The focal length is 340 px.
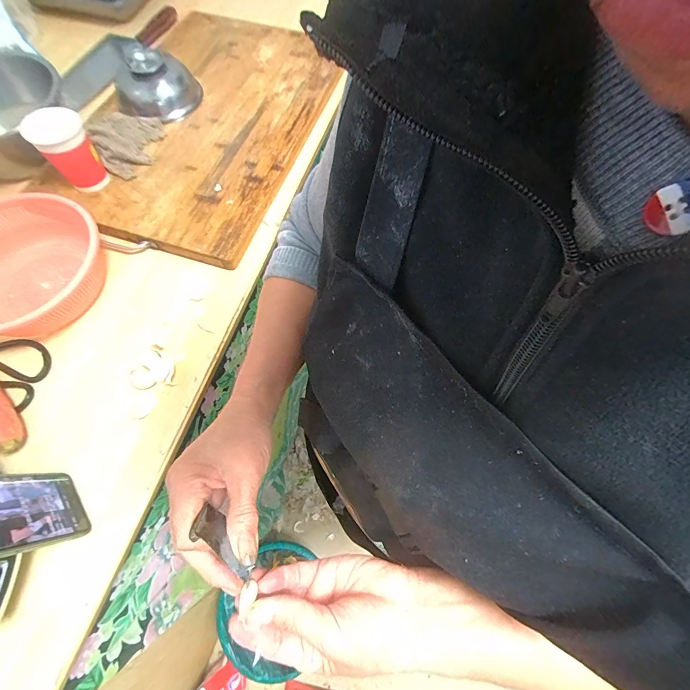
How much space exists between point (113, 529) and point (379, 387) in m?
0.370

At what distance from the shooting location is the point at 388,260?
182 mm

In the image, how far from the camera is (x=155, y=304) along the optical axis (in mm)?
485

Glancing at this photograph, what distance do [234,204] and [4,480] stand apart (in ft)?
1.390

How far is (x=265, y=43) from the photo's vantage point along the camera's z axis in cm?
68.7

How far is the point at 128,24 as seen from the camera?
829mm

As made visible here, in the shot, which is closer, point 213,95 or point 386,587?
point 386,587

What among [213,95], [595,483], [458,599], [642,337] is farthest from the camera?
[213,95]

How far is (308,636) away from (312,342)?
0.196 meters

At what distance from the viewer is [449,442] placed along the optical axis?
0.604 feet

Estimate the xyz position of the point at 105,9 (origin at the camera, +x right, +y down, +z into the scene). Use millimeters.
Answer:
(-573, -802, 824)

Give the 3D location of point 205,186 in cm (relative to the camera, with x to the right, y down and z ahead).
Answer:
(-21.6, -24.7, 53.5)

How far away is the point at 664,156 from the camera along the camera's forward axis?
10.1cm

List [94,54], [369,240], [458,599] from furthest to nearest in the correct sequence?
[94,54] > [458,599] > [369,240]

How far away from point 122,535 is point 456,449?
38.9 centimetres

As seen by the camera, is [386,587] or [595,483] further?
[386,587]

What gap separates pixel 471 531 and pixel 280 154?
1.915 feet

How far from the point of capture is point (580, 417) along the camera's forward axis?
0.130 m

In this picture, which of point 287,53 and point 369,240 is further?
point 287,53

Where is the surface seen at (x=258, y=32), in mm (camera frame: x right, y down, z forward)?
(-178, -641, 706)

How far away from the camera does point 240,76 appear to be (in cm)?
64.2

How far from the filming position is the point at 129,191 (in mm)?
533

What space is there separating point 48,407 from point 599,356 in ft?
1.846
